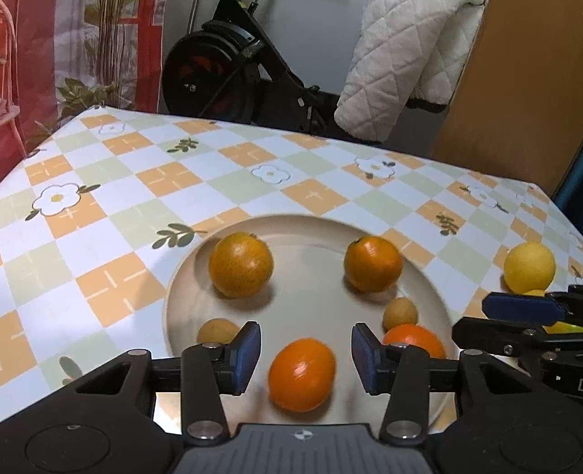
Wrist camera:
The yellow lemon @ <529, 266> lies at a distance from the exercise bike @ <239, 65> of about 110 centimetres.
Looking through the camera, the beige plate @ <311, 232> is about 29 centimetres away.
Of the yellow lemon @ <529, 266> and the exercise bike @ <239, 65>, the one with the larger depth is the exercise bike.
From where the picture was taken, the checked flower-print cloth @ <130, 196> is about 31 centimetres away.
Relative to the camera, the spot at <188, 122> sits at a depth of 46 centimetres.
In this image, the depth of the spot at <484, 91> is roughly 58 centimetres.
